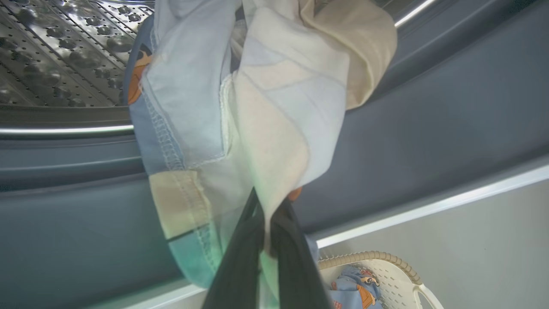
Would you say the spot at (x=435, y=222) or the spot at (x=403, y=285) is farther from the camera?
spot at (x=435, y=222)
What distance separates the spot at (x=485, y=227) from the camera, in cm? Just the number.
38.9
Find the distance between the spot at (x=431, y=249) and the camera. [cm] Just the number.
37.7
